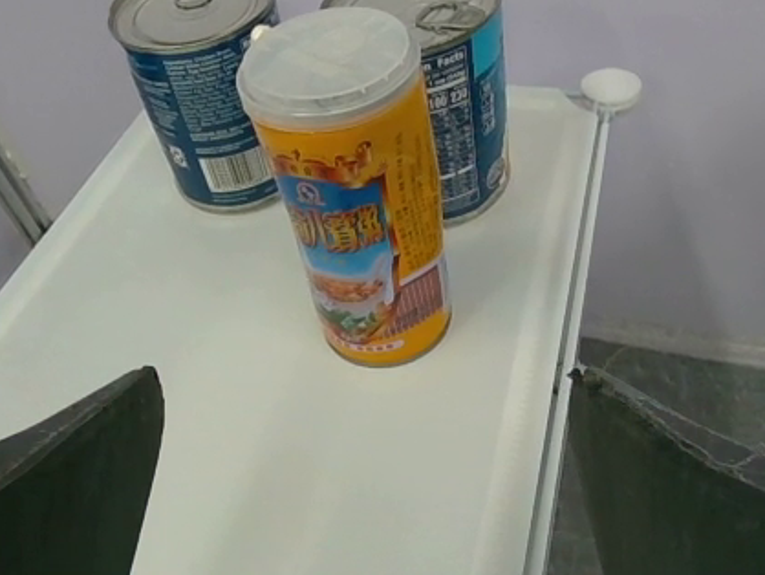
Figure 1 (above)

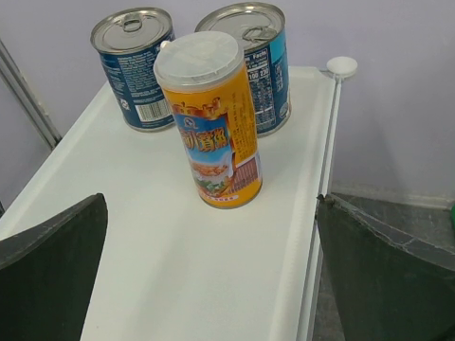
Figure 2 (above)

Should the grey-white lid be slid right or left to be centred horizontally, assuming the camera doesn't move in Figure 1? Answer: right
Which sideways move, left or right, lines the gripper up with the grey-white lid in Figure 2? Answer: left
